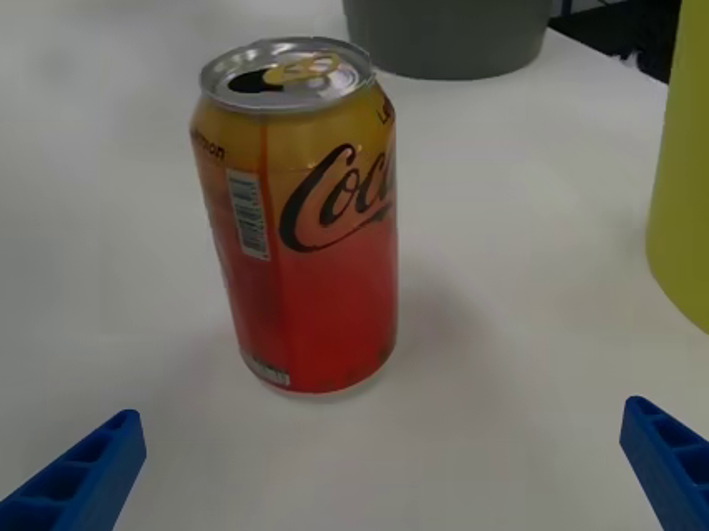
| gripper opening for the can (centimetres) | 6 |
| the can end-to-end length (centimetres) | 13 |
